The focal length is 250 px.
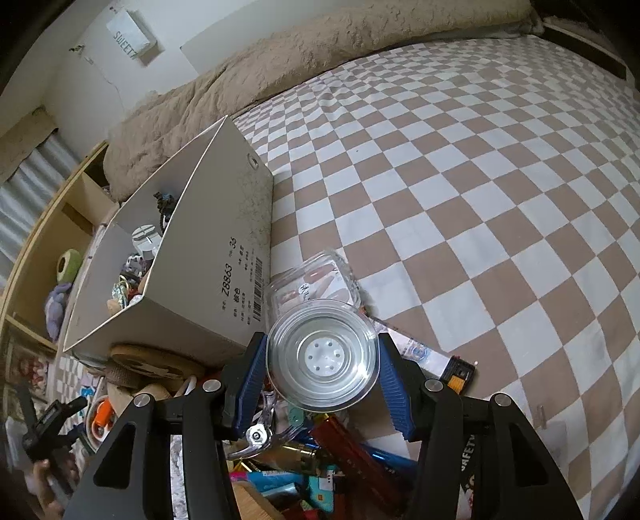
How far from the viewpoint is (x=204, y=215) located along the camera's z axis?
162mm

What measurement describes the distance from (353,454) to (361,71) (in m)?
0.71

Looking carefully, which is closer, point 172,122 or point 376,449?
point 376,449

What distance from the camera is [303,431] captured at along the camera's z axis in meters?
0.13

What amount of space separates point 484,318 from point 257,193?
0.821 feet

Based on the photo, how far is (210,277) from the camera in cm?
15.3

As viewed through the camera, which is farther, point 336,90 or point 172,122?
point 172,122

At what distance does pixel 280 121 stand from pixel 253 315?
439mm

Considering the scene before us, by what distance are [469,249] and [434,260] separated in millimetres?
30

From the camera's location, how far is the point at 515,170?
170mm

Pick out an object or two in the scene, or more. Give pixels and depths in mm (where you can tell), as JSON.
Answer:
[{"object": "bed", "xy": [460, 168], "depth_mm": 201}, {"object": "shaggy beige blanket", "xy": [320, 52]}, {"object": "pale cardboard box", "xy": [224, 256], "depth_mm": 175}, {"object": "round clear plastic case", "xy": [322, 356]}]

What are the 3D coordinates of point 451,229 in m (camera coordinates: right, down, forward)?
(0.103, -0.037, 0.176)

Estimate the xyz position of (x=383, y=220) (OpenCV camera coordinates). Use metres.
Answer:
(0.054, -0.048, 0.209)

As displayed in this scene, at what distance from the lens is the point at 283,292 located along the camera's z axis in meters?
0.21

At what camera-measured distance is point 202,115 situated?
0.64 meters

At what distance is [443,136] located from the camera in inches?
9.22

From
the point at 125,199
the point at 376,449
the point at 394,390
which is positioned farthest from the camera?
the point at 125,199

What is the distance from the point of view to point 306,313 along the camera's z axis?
0.423ft
